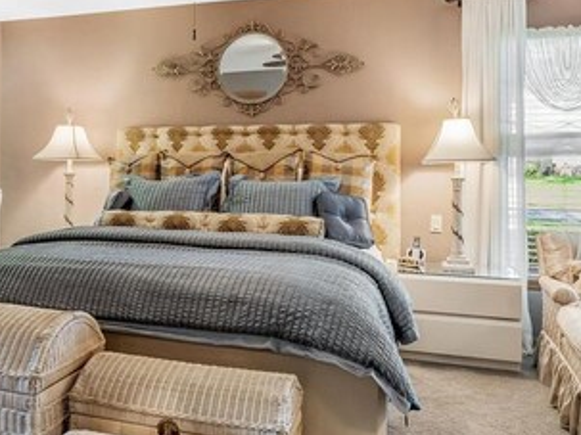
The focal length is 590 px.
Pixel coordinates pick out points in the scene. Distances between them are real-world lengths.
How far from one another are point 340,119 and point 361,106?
6.9 inches

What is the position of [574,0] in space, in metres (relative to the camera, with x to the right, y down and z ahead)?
(1.77, -1.40, 4.09)

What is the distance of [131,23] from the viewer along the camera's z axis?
4650 millimetres

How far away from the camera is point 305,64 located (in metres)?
4.44

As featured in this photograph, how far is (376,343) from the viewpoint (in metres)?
2.11

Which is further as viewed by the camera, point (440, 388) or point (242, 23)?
point (242, 23)

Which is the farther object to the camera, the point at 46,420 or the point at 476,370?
the point at 476,370

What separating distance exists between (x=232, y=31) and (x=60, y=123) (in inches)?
67.5

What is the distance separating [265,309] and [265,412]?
0.39 meters

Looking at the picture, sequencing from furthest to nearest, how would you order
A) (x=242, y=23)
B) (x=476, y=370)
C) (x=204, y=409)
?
1. (x=242, y=23)
2. (x=476, y=370)
3. (x=204, y=409)

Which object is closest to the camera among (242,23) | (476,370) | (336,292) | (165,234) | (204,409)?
(204,409)

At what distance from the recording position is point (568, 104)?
4.14m

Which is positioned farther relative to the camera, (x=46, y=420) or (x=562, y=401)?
(x=562, y=401)

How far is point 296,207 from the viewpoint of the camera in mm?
3636

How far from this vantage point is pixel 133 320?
2.22 m

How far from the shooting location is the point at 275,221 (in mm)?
3391

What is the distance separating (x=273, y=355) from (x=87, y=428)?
2.29 feet

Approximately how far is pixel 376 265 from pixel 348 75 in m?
1.98

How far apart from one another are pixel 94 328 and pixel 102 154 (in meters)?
2.94

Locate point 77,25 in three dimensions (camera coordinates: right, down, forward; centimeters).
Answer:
(-182, -164, 473)

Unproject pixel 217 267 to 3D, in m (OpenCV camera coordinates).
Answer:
(-0.30, 0.20, 2.37)

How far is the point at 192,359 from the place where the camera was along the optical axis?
2.25 metres

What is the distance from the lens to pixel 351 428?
221cm
